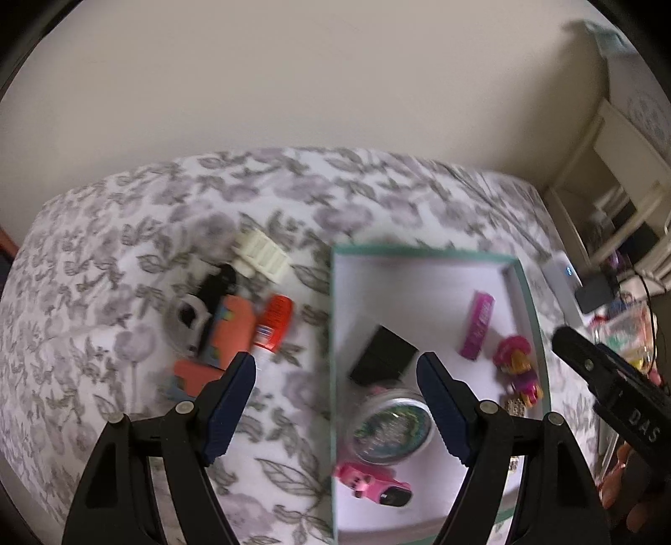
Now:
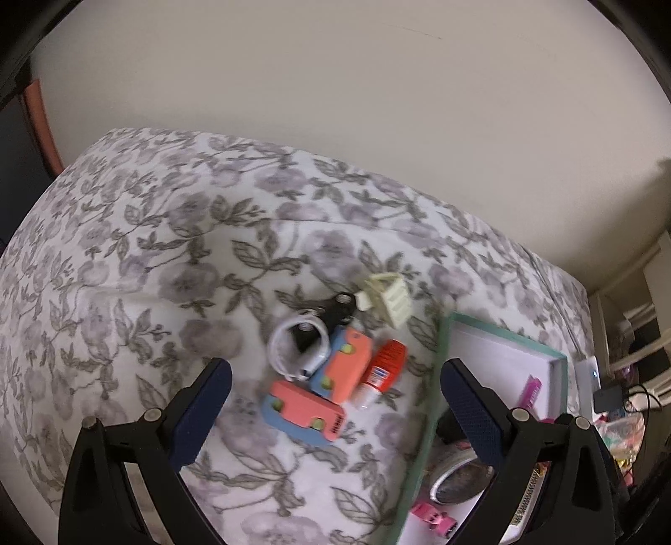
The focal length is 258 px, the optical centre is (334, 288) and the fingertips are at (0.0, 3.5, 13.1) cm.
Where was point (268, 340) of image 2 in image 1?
[172, 329]
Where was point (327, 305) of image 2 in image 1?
[203, 281]
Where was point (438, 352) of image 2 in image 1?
[332, 294]
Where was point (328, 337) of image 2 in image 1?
[207, 310]
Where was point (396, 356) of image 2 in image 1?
[278, 310]
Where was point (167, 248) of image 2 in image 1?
[95, 284]
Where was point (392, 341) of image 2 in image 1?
[273, 295]
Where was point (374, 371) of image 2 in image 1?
[259, 330]
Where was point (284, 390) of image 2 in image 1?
[183, 368]
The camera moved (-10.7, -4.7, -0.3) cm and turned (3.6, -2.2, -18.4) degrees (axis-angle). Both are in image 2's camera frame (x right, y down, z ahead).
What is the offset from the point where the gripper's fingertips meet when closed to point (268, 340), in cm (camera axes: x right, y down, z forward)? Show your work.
In image 1: (172, 329)
Lens distortion: too large to triangulate
Depth by eye ~ 24.1 cm
Right of the camera ~ -6.4 cm
Down from the camera ~ 5.1 cm
From the fingertips = (right, down, depth) - fingertips = (-6.4, 5.1, 24.1) - (0.0, 3.5, 13.1) = (-6.4, 1.6, 11.0) cm
Between the fingers? no
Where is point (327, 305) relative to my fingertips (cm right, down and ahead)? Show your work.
In image 1: (203, 281)
Lens distortion: too large to triangulate
Depth by eye ~ 23.7 cm
Right of the camera = (x - centre x) * depth / focal length = (327 - 334) * 23.7 / 258 = -0.6 cm
Down from the camera = (y - centre y) * depth / focal length = (305 - 288) * 23.7 / 258 = 1.6 cm
From the fingertips = (right, down, depth) - fingertips = (-0.6, 1.6, 23.7) - (0.0, 3.5, 13.1) = (-0.6, -1.9, 10.6) cm
Between the fingers? no
